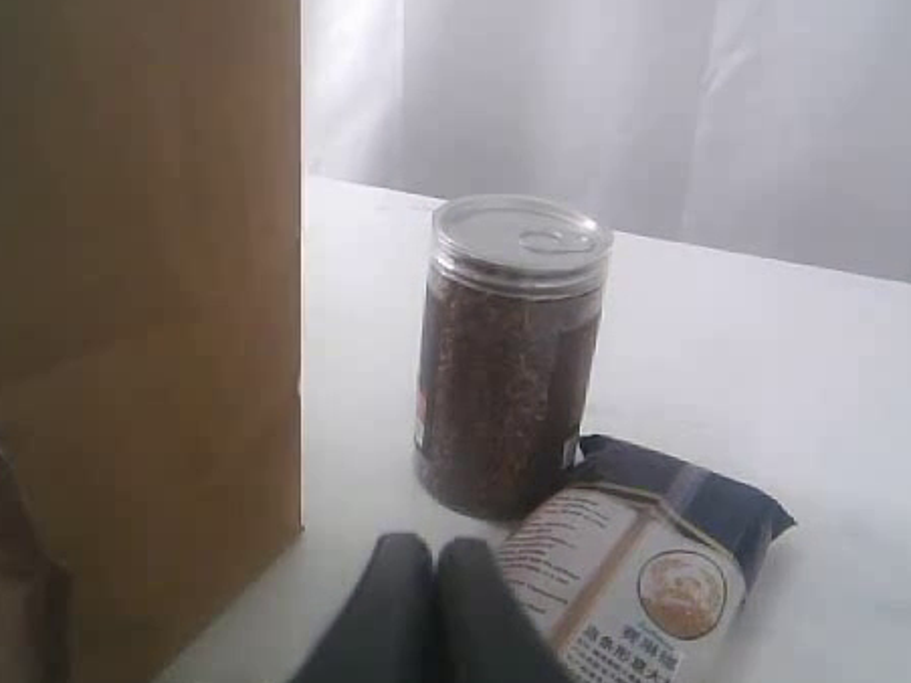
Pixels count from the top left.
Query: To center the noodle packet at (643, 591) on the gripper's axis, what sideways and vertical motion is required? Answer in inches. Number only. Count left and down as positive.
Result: [-3.0, 5.2]
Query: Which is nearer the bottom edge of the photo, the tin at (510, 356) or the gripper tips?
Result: the gripper tips
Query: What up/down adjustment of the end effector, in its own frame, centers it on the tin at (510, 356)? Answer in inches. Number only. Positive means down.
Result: 2.8
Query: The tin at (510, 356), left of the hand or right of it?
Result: right
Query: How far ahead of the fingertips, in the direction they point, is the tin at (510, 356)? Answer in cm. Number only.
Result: 26.6
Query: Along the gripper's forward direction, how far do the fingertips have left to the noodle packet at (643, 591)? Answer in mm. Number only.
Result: 197
